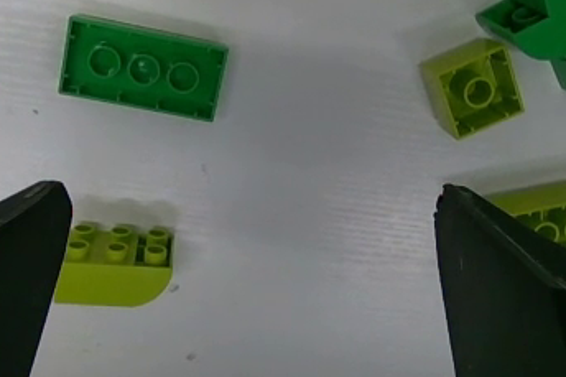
Which way should the green brick located at 117,63 slide to reach the nearer side edge of the photo, left or right?
Left.

Would the test x < width / 2 evaluate to true for the green brick located at 117,63?
Yes.

